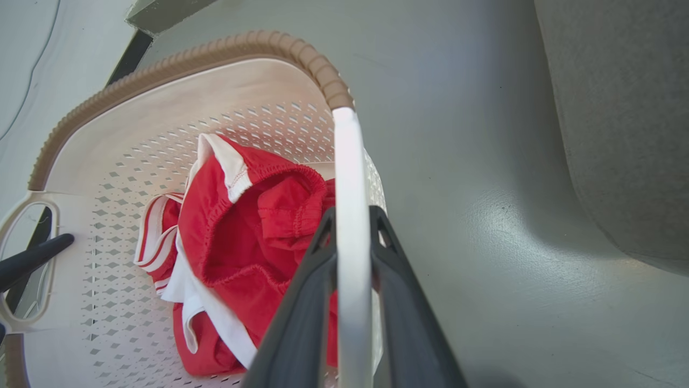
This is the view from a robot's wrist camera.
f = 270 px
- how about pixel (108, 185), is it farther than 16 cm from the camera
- Yes.
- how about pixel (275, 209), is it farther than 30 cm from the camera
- No.
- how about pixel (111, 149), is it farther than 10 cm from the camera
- Yes.
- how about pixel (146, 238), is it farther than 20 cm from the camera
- Yes.
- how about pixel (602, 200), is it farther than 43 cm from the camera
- No.
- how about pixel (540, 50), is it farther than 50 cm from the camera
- No.
